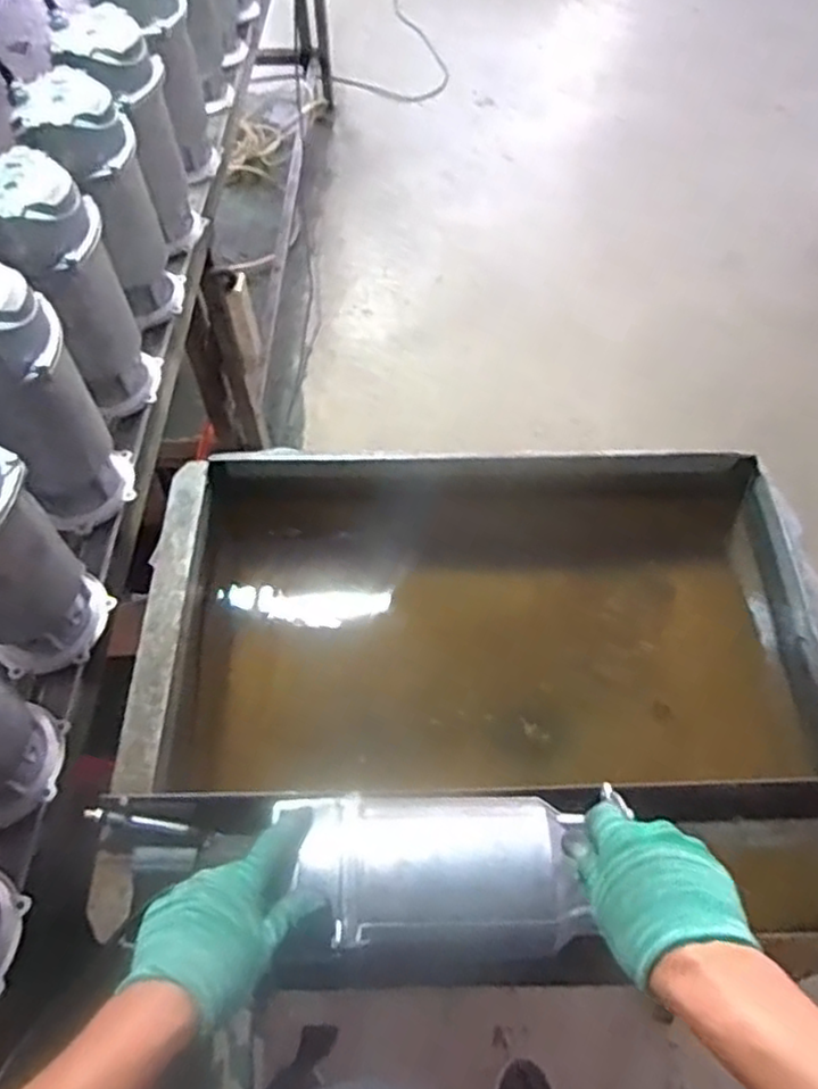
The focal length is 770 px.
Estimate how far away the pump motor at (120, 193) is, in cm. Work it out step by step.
Endpoints: (24, 82), (178, 314)
Real span: about 36.4 cm
Span in the image = sqrt((178 - 24)^2 + (314 - 82)^2) = 278 px
Depth = focal length * real span / span in the image = 770 * 36.4 / 278 = 100.8 cm
